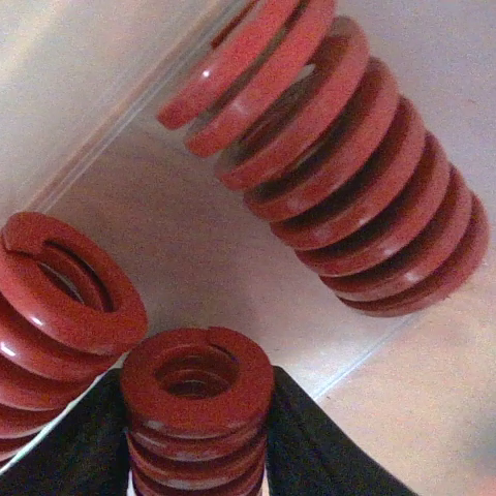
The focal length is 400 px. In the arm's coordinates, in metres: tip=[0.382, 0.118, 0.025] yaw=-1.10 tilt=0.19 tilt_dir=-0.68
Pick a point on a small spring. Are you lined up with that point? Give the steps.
Small spring: at (196, 388)
Spot straight below the gripper: (198, 384)
Gap right in the picture: about -0.002 m
Gap up in the picture: about 0.004 m
Picture right, in the arm's axes = (cos(yaw), sin(yaw)) = (cos(-1.10), sin(-1.10)) = (0.454, -0.891)
Picture up, in the arm's axes = (-sin(yaw), cos(yaw)) = (0.891, 0.454)
Move = gap right * picture right + gap up * picture up = -0.002 * (0.454, -0.891) + 0.004 * (0.891, 0.454) = (0.003, 0.004) m
Goal = tip + move = (0.382, 0.118) + (0.003, 0.004) = (0.385, 0.122) m
Distance to move = sqrt(0.003^2 + 0.004^2) = 0.005 m
Lined up (within 0.02 m)? 0.005 < 0.02, so yes
